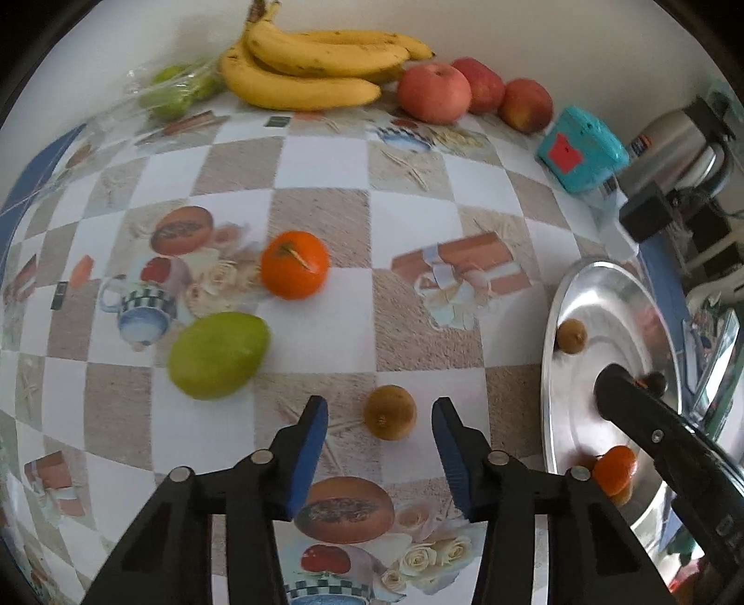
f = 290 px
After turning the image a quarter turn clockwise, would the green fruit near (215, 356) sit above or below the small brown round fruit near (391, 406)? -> Above
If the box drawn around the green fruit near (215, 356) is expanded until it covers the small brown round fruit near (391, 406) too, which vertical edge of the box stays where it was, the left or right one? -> Left
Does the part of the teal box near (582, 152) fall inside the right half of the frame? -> Yes
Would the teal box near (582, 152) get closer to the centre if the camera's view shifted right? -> Yes
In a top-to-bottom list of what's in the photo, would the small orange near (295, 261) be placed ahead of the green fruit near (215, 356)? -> Yes
